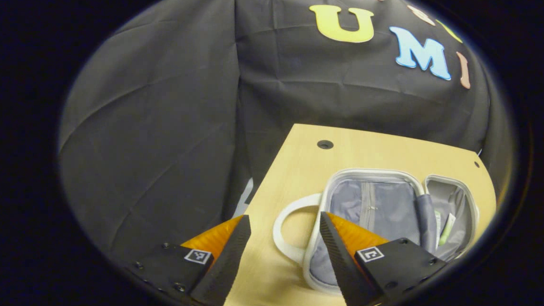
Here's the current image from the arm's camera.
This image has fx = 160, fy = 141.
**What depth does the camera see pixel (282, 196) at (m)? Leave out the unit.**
0.370

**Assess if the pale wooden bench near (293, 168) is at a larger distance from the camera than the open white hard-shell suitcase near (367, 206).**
yes

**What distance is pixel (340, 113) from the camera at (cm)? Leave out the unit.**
81.6

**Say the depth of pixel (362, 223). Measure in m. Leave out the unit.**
0.219

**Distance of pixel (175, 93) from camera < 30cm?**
no

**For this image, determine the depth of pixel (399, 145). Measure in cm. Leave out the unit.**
49.9

